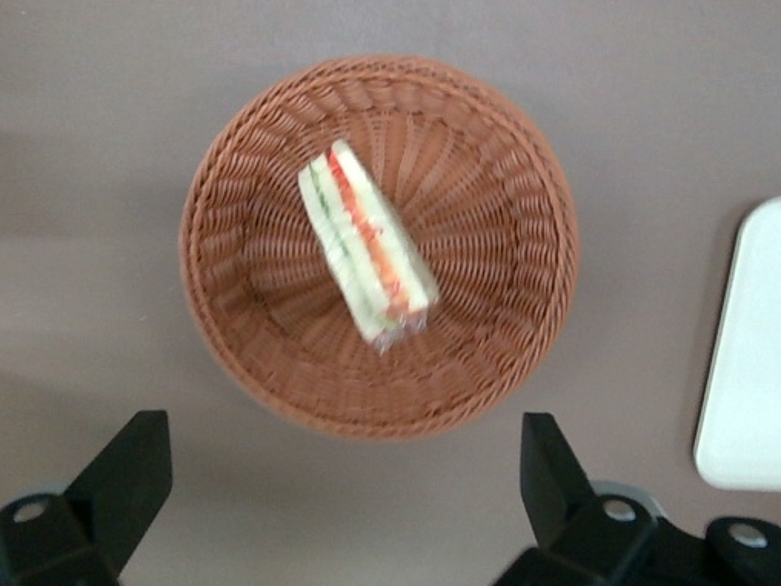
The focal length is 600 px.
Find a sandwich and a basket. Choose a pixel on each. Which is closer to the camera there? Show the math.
Sandwich: at (363, 246), depth ~ 39.3 cm
Basket: at (514, 316), depth ~ 47.7 cm
Compare the depths: 39.3 < 47.7
Answer: sandwich
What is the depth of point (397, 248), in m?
0.387
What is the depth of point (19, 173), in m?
0.474
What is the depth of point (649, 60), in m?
0.468
